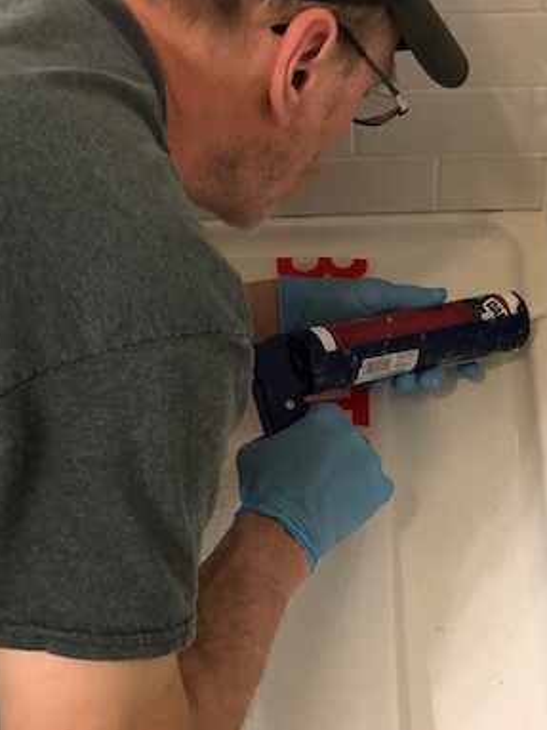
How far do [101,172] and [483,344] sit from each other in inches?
28.0

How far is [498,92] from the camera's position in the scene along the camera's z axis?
4.35 feet

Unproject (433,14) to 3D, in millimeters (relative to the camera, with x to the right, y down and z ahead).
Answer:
(143, -312, 1014)

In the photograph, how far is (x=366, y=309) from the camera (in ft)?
4.33

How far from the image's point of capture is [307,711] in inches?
42.3

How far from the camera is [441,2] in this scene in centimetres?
124

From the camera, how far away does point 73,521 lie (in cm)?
65

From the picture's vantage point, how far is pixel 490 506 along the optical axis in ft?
4.02

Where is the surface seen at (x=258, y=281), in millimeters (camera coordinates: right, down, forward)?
(-18, -102, 1388)

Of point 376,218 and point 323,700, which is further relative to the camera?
point 376,218

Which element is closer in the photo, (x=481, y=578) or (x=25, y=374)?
(x=25, y=374)

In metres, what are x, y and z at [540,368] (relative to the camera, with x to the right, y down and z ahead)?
(0.32, 0.00, 1.31)

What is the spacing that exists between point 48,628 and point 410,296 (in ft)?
2.58

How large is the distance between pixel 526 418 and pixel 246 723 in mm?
482

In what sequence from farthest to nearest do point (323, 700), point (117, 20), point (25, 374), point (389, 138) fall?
point (389, 138) → point (323, 700) → point (117, 20) → point (25, 374)

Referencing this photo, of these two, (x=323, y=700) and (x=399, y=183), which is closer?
(x=323, y=700)

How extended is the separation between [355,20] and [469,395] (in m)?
0.54

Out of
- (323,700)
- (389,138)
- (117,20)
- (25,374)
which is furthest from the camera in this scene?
(389,138)

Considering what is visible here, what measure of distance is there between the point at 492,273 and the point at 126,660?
89cm

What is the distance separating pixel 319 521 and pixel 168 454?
43 centimetres

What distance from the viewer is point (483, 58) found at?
1291 millimetres

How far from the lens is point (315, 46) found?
888 millimetres

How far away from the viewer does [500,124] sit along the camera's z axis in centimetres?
136
